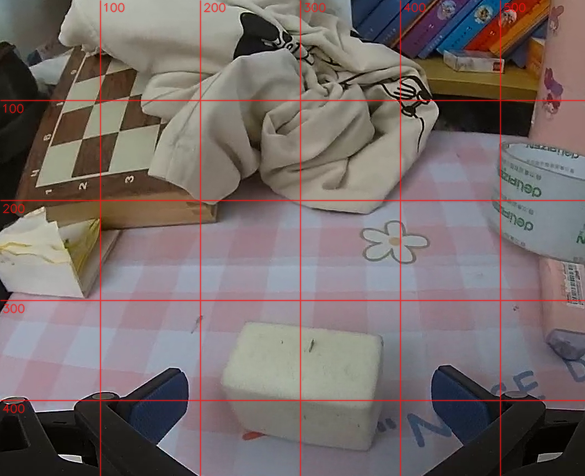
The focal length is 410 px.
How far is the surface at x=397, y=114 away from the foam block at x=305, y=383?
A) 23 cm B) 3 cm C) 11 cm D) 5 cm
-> A
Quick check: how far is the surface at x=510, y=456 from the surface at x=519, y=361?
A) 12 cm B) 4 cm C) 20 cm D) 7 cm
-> A
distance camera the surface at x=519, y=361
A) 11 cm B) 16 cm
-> B
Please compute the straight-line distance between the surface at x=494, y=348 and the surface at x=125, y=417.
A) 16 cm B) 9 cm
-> A
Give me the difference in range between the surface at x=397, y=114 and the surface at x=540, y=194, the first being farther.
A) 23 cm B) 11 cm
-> B
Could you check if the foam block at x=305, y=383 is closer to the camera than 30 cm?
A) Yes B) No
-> A
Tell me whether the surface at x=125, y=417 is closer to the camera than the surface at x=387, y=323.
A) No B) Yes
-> B
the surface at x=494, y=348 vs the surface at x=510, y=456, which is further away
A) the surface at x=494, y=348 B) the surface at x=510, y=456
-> A
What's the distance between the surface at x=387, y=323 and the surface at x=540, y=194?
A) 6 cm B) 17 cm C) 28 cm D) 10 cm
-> D
